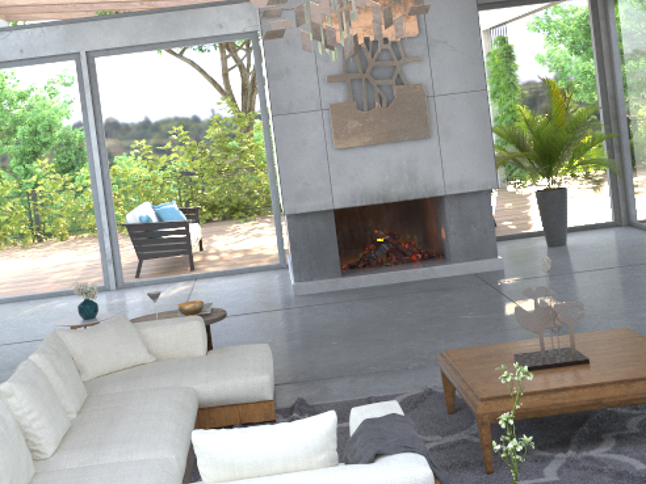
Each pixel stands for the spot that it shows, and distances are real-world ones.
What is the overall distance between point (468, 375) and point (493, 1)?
8.09 metres

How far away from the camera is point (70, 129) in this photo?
1288 centimetres

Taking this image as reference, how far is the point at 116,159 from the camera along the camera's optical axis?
12.9m

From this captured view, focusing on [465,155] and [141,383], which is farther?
[465,155]

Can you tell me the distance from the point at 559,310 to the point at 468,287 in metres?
4.58

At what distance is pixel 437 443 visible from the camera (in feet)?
19.0

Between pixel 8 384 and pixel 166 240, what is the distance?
7.93 m

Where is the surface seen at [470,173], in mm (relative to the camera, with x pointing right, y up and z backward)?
(1392, 648, -11010)

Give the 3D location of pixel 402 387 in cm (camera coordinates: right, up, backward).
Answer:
(47, -87, -704)

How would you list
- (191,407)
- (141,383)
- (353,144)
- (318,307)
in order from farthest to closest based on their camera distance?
1. (353,144)
2. (318,307)
3. (141,383)
4. (191,407)

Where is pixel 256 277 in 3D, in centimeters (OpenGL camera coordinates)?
(-72, -38, -1264)

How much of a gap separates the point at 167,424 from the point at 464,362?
1.51 meters

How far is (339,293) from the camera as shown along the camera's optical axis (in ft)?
35.7

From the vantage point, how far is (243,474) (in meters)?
3.95

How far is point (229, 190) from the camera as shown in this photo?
13.1m

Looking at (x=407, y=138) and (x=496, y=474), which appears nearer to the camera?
(x=496, y=474)

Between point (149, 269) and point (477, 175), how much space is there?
4.10m

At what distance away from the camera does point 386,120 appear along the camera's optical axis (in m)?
10.9

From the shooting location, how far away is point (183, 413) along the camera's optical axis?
19.2 ft

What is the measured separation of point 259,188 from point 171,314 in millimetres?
5178

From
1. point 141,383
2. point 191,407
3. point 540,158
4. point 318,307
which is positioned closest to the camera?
point 191,407

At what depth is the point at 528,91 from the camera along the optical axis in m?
13.1
